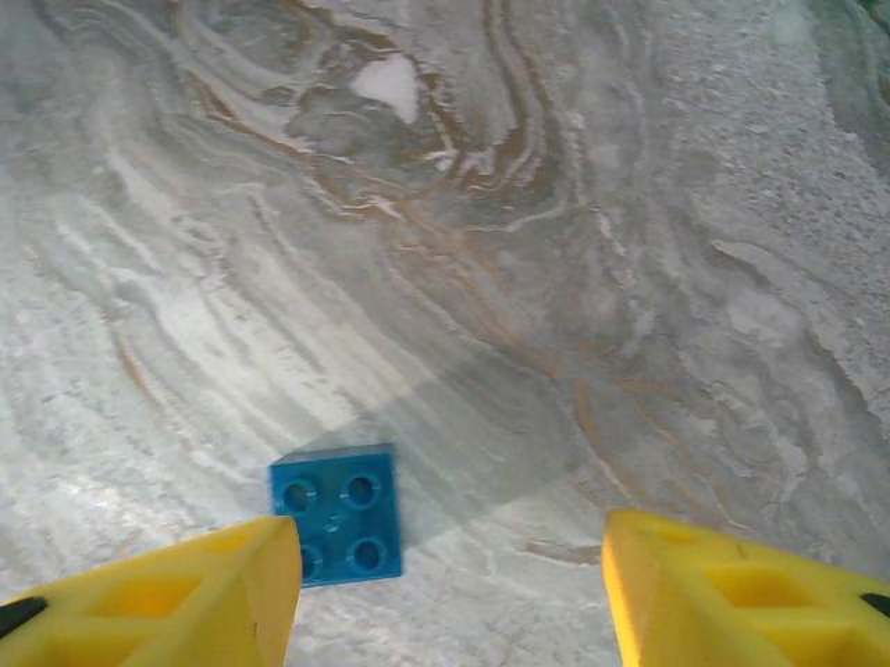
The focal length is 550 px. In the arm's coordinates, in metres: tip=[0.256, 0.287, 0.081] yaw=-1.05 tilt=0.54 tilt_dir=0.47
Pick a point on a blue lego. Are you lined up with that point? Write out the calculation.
Blue lego: at (338, 492)
Where the gripper would land: (445, 477)
Error right in the image ≈ -0.028 m
Error up in the image ≈ 0.000 m
Image right, in the arm's axes = (cos(yaw), sin(yaw)) = (cos(-1.05), sin(-1.05)) = (0.498, -0.867)
Image up, in the arm's axes = (-sin(yaw), cos(yaw)) = (0.867, 0.498)
Move = error right × image right + error up × image up = -0.028 × (0.498, -0.867) + 0.000 × (0.867, 0.498) = (-0.014, 0.024) m
New position = tip + move = (0.256, 0.287) + (-0.014, 0.024) = (0.242, 0.311) m
Distance to move = √((-0.014)² + 0.024²) = 0.028 m
Lined up (within 0.02 m)? 0.028 ≥ 0.02, so no
